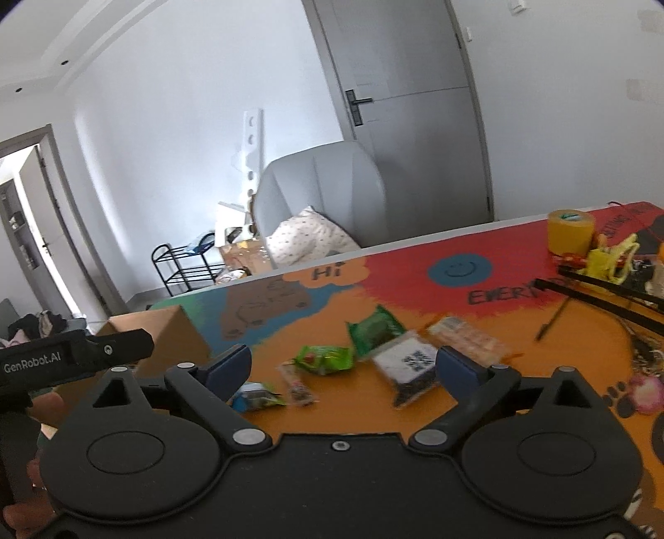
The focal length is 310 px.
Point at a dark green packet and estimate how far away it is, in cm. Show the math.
Location: (377, 330)
Endpoints: (352, 341), (394, 317)
Size in the image = √((394 − 352)² + (341 − 317)²) = 48 px
Real size ≈ 5.3 cm
Depth = focal length × real size / size in the image = 310 × 5.3 / 48 = 34.2 cm
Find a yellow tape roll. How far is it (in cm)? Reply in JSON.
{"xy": [570, 227], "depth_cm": 34.4}
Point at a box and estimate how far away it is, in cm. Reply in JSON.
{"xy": [178, 343], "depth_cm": 30.9}
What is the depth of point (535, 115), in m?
0.964
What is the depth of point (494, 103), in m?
1.351
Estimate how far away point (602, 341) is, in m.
0.230
